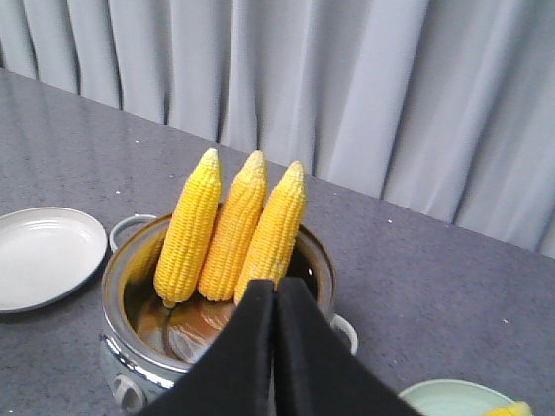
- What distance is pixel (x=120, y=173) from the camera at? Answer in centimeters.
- 86.4 centimeters.
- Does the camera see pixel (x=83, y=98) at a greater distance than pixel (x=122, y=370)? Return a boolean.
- True
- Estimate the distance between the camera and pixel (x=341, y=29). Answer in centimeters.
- 73.3 centimeters.
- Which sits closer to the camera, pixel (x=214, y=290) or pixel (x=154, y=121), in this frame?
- Pixel (x=214, y=290).
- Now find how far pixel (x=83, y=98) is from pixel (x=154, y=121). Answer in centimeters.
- 19.1 centimeters.
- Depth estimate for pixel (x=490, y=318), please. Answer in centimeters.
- 65.9 centimeters.
